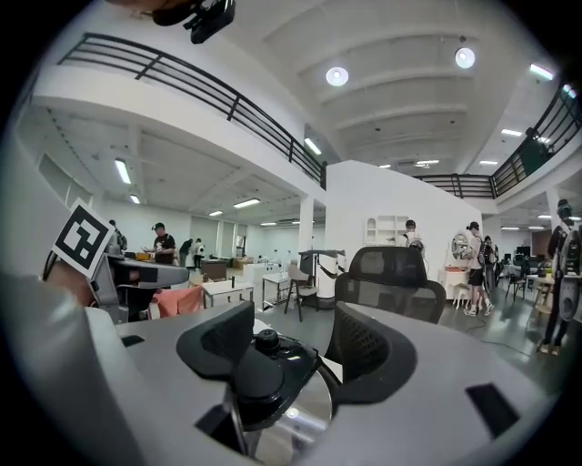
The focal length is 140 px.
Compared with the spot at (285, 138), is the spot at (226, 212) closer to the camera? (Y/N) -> N
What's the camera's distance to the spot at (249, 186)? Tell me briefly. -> About 3.47 metres from the camera.
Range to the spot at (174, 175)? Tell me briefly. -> Its depth is about 2.52 metres.
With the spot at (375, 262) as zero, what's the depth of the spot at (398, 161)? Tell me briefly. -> It's 5.04 metres farther away.
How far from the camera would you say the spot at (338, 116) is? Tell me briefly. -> I'd estimate 4.30 metres.
